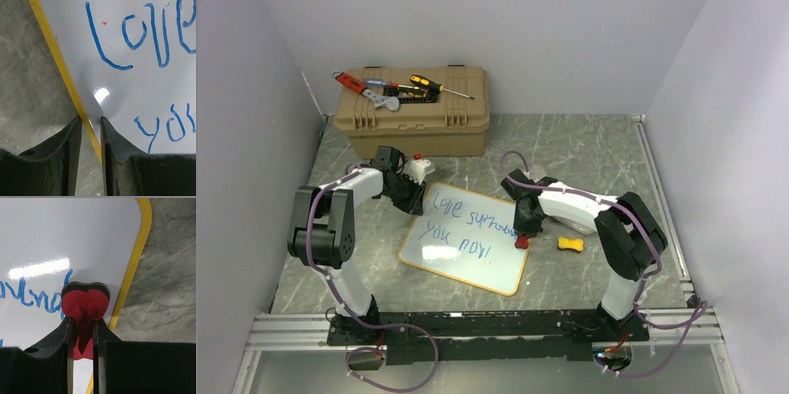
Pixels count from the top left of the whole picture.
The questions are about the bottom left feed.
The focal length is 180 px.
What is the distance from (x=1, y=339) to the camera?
0.582 ft

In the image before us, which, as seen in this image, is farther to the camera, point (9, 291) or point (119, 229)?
point (9, 291)

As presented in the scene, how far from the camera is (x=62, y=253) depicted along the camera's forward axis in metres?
0.12

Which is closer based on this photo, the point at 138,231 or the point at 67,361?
the point at 67,361

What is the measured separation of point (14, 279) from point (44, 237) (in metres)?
0.04

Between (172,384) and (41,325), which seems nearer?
(172,384)

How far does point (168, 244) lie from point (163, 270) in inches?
0.78

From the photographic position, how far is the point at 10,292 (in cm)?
14.3

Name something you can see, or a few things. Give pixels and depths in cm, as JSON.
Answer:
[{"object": "red heart-shaped eraser", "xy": [85, 302], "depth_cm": 12.8}]

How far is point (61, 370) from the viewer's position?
0.07 metres

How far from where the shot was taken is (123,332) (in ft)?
0.56

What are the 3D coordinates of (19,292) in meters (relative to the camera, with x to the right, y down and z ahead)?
(-0.064, -0.003, 0.143)

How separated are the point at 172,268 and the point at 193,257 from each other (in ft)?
0.05

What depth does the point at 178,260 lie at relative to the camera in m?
0.13

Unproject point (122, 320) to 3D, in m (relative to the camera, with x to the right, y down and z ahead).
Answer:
(0.022, 0.022, 0.162)

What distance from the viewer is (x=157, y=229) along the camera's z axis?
0.11 meters

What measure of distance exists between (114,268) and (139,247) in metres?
0.02

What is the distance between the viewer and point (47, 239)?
0.385 feet
